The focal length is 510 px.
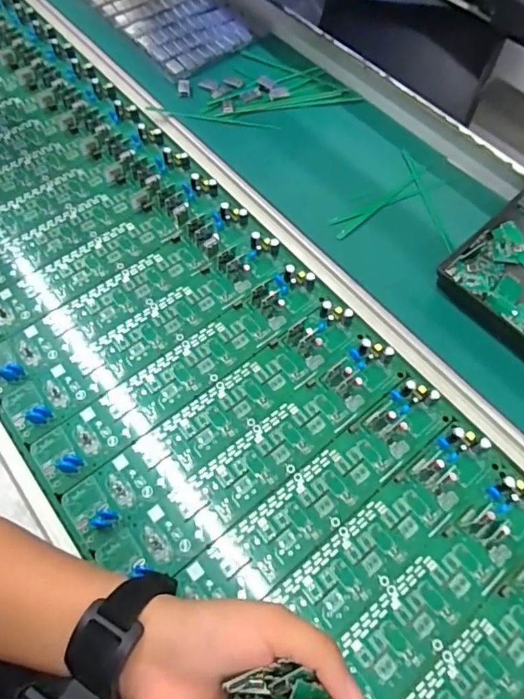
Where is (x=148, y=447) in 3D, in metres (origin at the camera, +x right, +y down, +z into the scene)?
(-0.090, 0.076, 0.395)

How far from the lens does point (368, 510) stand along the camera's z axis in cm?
38.4

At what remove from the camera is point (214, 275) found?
18.35 inches

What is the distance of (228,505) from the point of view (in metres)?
0.380

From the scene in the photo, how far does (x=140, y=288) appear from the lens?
1.503 ft

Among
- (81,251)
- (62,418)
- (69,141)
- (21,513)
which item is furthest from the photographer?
(69,141)

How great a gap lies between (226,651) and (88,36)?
0.695 metres

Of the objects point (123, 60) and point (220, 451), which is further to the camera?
point (123, 60)

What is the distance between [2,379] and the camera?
1.342ft

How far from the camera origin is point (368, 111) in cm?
55.8

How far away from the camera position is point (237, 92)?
0.564m

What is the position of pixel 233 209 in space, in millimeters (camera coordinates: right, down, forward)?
(-29, -139, 491)

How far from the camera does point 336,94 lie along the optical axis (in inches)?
22.61

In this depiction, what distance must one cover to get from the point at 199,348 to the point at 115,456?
111mm

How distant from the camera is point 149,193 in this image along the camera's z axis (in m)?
0.489

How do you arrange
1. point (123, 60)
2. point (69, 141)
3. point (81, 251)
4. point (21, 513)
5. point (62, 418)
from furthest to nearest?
point (123, 60) → point (69, 141) → point (81, 251) → point (62, 418) → point (21, 513)

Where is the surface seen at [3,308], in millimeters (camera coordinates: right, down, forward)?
(-231, -37, 437)

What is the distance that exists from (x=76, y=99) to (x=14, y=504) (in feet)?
1.427

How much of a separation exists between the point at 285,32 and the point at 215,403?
477 mm

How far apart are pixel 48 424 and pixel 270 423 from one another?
0.177 m

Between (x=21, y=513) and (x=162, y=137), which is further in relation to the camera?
(x=162, y=137)

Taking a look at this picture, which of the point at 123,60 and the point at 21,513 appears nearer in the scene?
the point at 21,513

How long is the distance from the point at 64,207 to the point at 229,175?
17.2 centimetres
